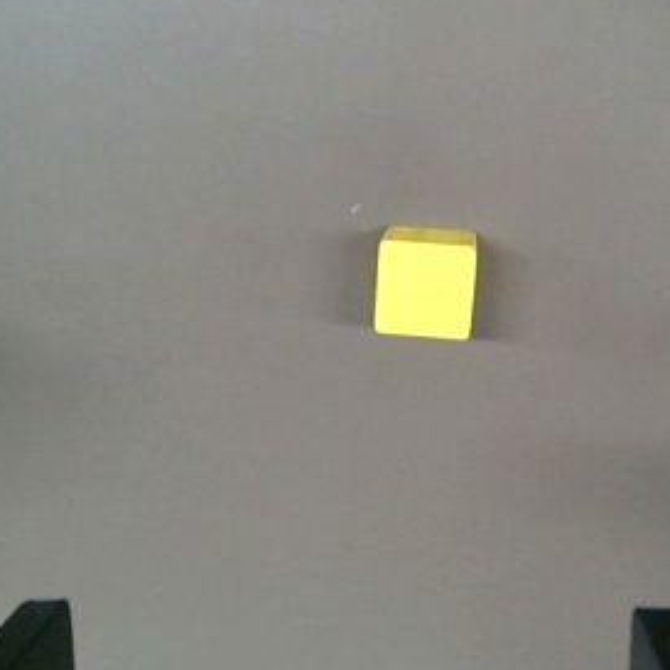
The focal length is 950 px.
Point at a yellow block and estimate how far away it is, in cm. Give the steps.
Location: (425, 293)
Endpoints: (379, 278), (474, 286)
Span in the image = √((474 − 379)² + (286 − 278)²) = 95 px
Real span ≈ 4.8 cm
Depth = focal length × real span / span in the image = 950 × 4.8 / 95 = 48.0 cm
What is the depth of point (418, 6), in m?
0.501
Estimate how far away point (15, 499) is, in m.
0.577
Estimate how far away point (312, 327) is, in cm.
54.2
